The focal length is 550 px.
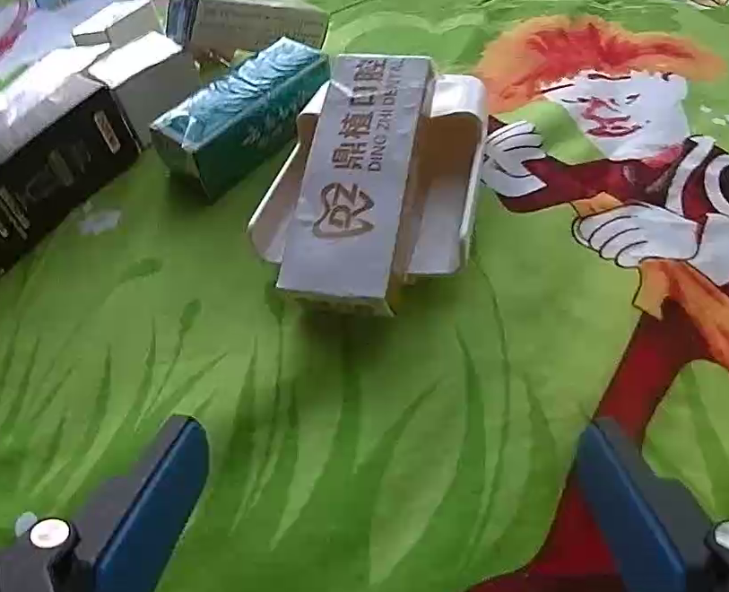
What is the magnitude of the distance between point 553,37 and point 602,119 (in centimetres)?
6.9

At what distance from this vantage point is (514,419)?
12.8 centimetres

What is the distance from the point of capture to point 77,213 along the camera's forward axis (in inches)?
8.38

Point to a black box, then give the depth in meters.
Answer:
[45, 180], 0.197 meters

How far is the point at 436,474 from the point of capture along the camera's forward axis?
0.123m

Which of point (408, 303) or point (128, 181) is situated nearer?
point (408, 303)

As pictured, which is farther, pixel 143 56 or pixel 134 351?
pixel 143 56

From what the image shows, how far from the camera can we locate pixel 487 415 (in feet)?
0.425

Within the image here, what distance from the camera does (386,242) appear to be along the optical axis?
138 mm

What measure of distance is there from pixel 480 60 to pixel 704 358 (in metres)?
0.165

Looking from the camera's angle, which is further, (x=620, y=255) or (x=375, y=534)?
(x=620, y=255)

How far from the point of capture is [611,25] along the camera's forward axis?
0.756 ft

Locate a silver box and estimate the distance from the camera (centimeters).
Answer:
(353, 187), 14.5 centimeters

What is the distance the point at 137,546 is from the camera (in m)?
0.079

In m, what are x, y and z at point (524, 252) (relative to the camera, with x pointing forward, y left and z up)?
(0.158, -0.047, 0.013)

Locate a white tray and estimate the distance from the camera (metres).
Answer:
(448, 180), 0.161 metres

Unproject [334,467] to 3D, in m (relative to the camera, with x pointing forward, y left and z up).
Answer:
(0.128, 0.008, -0.041)

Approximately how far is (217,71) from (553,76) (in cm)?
15.9

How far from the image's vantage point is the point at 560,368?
133 millimetres

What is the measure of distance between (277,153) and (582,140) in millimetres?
116

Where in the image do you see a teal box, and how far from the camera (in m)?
[242, 112], 0.187 m
